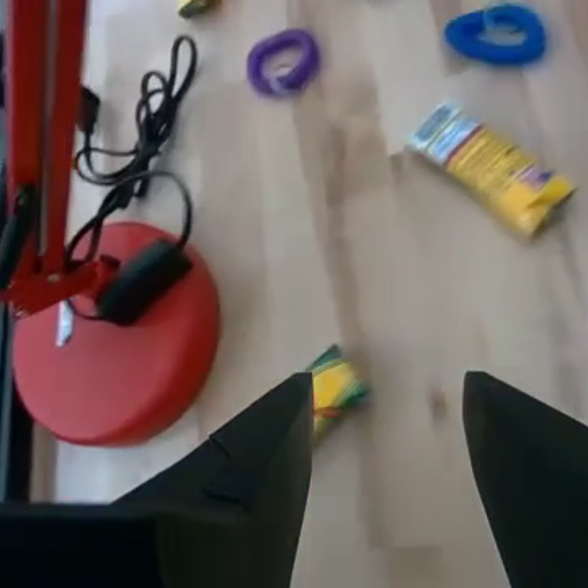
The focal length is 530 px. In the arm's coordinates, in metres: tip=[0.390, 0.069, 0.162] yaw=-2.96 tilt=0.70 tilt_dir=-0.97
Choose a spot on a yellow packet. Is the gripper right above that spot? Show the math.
Yellow packet: at (489, 164)
Where the gripper would land: (477, 427)
Gap right in the picture ≈ 0.018 m
Gap up in the picture ≈ 0.136 m
Picture right, in the arm's axes = (cos(yaw), sin(yaw)) = (cos(-2.96), sin(-2.96)) = (-0.984, -0.181)
Picture up, in the arm's axes = (-sin(yaw), cos(yaw)) = (0.181, -0.984)
Move = gap right · picture right + gap up · picture up = 0.018 · (-0.984, -0.181) + 0.136 · (0.181, -0.984) = (0.007, -0.137) m
Target = tip + move = (0.390, 0.069) + (0.007, -0.137) = (0.397, -0.068) m
Distance to move = √(0.007² + (-0.137)²) = 0.137 m
Lined up (within 0.02 m)? 0.137 ≥ 0.02, so no
